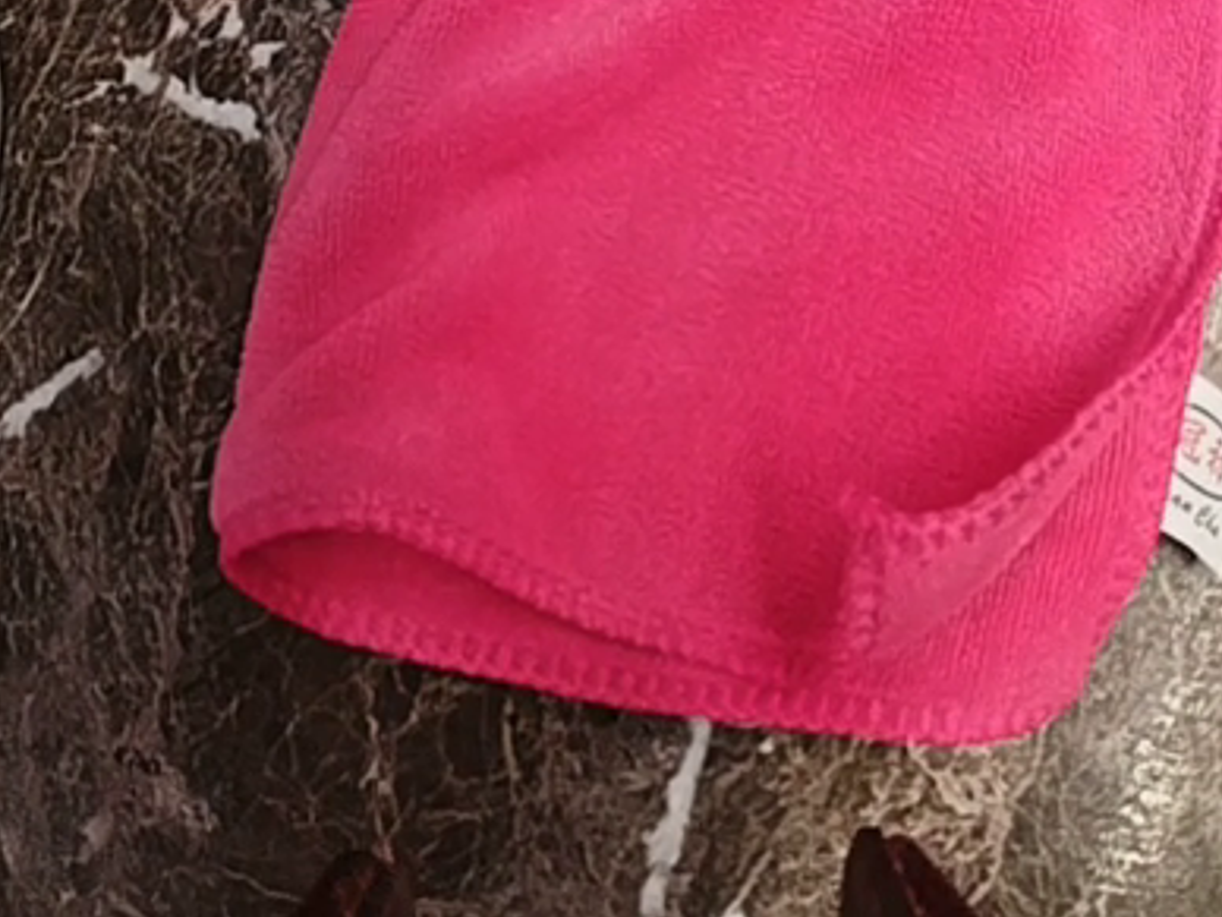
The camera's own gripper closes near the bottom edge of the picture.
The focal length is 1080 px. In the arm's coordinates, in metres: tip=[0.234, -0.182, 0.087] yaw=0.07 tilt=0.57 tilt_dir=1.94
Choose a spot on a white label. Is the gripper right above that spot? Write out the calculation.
White label: pixel (1220, 452)
Where the gripper would land: (715, 711)
Error right in the picture ≈ 0.083 m
Error up in the picture ≈ 0.038 m
Picture right, in the arm's axes = (cos(yaw), sin(yaw)) = (cos(0.07), sin(0.07)) = (0.998, 0.070)
Picture up, in the arm's axes = (-sin(yaw), cos(yaw)) = (-0.070, 0.998)
Move = error right · picture right + error up · picture up = 0.083 · (0.998, 0.070) + 0.038 · (-0.070, 0.998) = (0.080, 0.044) m
New position = tip + move = (0.234, -0.182) + (0.080, 0.044) = (0.314, -0.138) m
Length of the move = √(0.080² + 0.044²) = 0.091 m
Lined up (within 0.02 m)? 0.091 ≥ 0.02, so no
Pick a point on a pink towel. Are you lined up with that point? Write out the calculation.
Pink towel: pixel (744, 256)
Where the gripper would land: (715, 711)
Error right in the picture ≈ 0.007 m
Error up in the picture ≈ 0.071 m
Picture right, in the arm's axes = (cos(yaw), sin(yaw)) = (cos(0.07), sin(0.07)) = (0.998, 0.070)
Picture up, in the arm's axes = (-sin(yaw), cos(yaw)) = (-0.070, 0.998)
Move = error right · picture right + error up · picture up = 0.007 · (0.998, 0.070) + 0.071 · (-0.070, 0.998) = (0.002, 0.071) m
New position = tip + move = (0.234, -0.182) + (0.002, 0.071) = (0.236, -0.111) m
Length of the move = √(0.002² + 0.071²) = 0.071 m
Lined up (within 0.02 m)? 0.071 ≥ 0.02, so no
